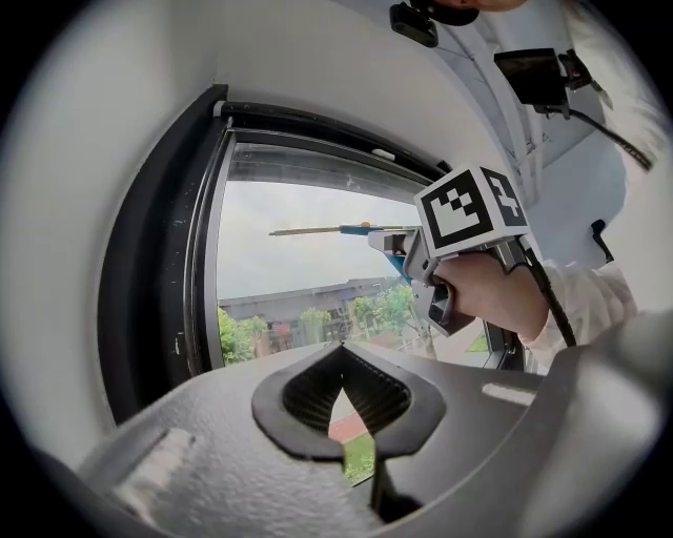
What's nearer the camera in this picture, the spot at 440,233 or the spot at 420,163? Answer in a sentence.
The nearer one is the spot at 440,233.
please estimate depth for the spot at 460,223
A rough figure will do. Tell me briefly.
Maybe 4 inches.
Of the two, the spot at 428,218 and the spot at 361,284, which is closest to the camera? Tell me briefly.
the spot at 428,218
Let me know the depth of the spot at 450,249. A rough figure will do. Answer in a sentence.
That's 5 inches.
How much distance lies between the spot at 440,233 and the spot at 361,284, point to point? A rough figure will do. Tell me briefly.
9 inches
